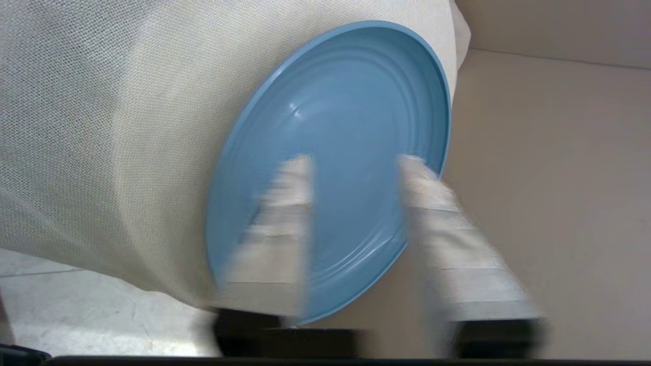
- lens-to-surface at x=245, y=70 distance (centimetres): 14.7
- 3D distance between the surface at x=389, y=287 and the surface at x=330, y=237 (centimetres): 8.5
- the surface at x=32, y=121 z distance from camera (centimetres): 11.2
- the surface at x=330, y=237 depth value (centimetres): 24.5
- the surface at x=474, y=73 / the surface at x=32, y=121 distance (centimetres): 36.1
